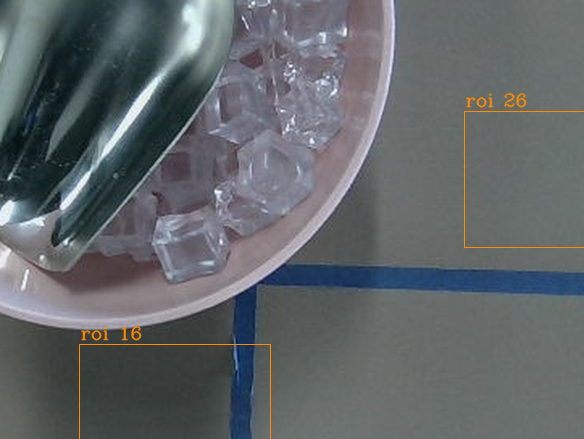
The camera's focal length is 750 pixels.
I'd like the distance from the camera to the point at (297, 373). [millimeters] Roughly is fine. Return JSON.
{"value_mm": 338}
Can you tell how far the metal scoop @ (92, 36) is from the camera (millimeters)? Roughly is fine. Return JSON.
{"value_mm": 261}
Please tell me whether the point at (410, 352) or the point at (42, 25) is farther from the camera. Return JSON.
{"value": "point at (410, 352)"}
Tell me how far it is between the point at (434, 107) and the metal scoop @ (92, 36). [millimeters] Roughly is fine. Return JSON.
{"value_mm": 160}
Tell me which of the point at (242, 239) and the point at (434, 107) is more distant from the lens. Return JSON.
{"value": "point at (434, 107)"}
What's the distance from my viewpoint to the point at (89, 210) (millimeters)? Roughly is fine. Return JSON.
{"value_mm": 273}
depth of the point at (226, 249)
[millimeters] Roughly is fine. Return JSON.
{"value_mm": 295}
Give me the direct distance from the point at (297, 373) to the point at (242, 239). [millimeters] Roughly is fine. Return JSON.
{"value_mm": 77}
